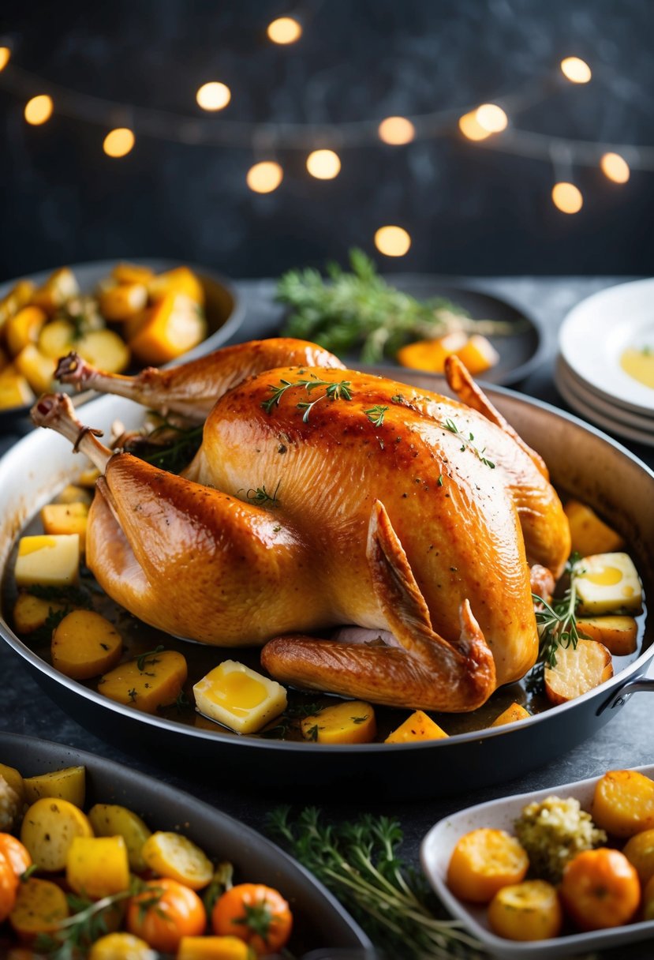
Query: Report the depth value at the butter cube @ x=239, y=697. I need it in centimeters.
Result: 99.4 centimeters
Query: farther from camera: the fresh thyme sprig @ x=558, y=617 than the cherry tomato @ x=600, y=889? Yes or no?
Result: Yes
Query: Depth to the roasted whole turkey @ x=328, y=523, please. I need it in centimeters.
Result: 101.6 centimeters
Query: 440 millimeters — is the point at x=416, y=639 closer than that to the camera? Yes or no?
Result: No
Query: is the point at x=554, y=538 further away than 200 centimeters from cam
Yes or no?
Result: No
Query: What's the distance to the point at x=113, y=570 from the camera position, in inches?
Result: 41.9 inches
